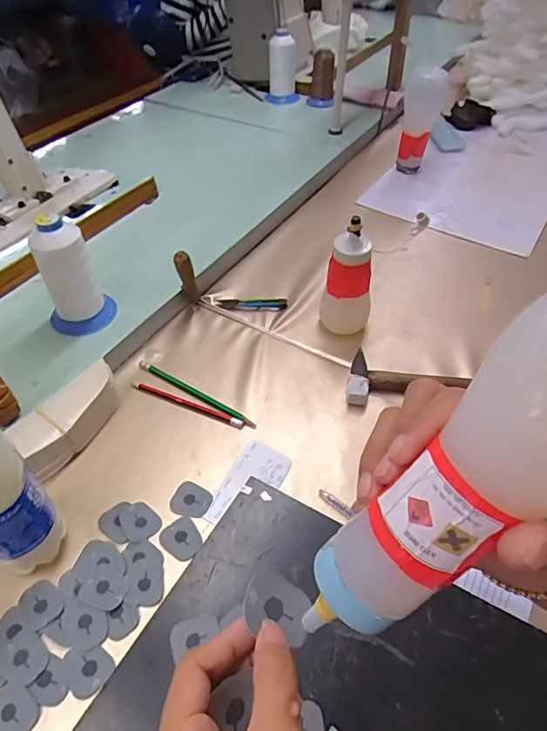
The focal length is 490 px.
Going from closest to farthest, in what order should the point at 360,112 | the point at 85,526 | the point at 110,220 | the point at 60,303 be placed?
the point at 85,526
the point at 60,303
the point at 110,220
the point at 360,112

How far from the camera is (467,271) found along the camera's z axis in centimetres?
74.3

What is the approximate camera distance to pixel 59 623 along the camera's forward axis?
1.329 feet

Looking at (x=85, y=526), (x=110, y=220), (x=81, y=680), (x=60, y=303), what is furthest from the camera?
(x=110, y=220)

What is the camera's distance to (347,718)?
34.5 cm

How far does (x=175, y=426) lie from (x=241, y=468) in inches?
3.82

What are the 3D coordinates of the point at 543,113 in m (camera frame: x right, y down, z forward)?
(0.605, -0.562, 1.091)

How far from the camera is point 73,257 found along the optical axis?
55.3 centimetres

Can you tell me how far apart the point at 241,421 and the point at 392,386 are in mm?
181

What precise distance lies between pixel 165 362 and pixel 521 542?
0.49 m

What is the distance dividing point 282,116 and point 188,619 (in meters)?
0.97

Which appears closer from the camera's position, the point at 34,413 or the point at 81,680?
the point at 81,680

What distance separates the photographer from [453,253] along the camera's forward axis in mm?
772

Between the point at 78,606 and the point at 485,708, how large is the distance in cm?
32.7

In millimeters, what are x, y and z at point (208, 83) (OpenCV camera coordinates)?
(-156, -678, 1173)

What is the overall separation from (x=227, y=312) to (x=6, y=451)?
36.4cm

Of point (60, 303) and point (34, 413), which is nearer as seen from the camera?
point (34, 413)

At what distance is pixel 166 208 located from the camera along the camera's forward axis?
3.959ft

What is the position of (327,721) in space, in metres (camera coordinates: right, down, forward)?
(0.038, 0.250, 0.342)

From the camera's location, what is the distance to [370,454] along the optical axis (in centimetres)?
23.9

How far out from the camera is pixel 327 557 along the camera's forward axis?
0.743 ft

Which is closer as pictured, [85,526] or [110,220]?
[85,526]

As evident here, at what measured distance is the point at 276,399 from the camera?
566 mm
